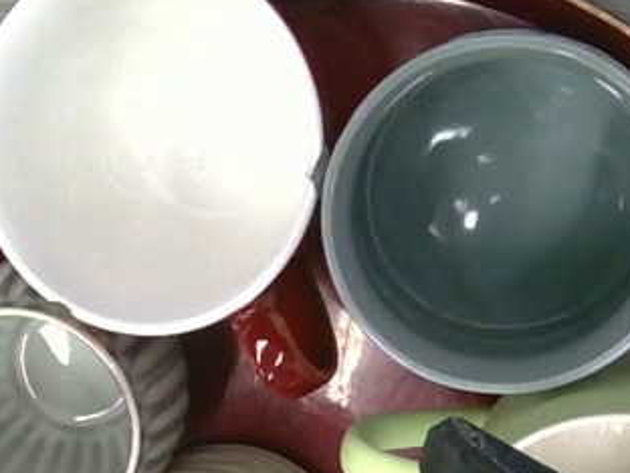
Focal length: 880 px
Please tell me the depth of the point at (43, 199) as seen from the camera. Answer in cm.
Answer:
27.3 cm
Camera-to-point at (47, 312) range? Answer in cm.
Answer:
26.7 cm
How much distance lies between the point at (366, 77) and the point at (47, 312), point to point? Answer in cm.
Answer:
13.5 cm
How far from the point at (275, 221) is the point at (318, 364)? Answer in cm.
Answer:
4.7 cm
